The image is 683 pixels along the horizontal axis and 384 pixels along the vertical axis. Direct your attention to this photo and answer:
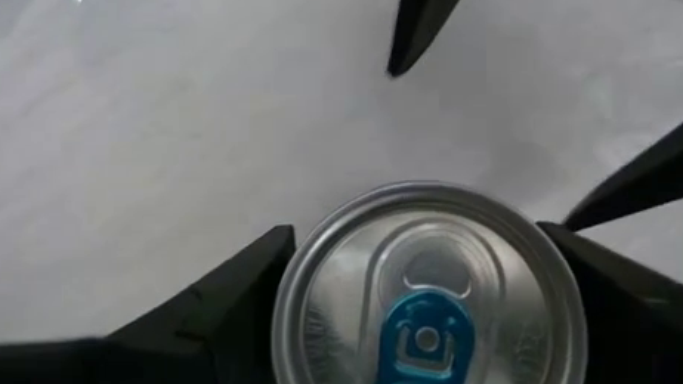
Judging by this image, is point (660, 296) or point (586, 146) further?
point (586, 146)

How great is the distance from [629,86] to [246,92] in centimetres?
19.4

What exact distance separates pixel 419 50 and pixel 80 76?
16.9 centimetres

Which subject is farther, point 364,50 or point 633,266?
point 364,50

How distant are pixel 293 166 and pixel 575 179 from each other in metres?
0.141

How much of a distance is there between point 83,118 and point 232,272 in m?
0.195

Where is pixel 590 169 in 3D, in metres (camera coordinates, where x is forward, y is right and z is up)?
(0.235, 0.126, 0.012)

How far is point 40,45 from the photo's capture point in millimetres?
237

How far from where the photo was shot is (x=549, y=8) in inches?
9.37

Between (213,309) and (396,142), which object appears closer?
(213,309)

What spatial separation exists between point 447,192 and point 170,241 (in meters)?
0.181

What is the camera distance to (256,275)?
0.259 feet

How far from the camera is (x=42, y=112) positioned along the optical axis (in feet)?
0.774

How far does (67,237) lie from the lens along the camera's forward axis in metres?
0.234

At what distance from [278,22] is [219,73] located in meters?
0.038

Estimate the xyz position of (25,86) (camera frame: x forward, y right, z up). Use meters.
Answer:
(0.236, -0.152, 0.051)

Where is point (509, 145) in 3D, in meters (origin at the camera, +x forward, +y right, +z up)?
(0.236, 0.084, 0.023)

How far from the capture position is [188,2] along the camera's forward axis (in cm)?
23.8

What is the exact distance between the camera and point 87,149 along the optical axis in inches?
9.26

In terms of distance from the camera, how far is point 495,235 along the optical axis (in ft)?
0.268

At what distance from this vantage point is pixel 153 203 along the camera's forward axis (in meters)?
0.234
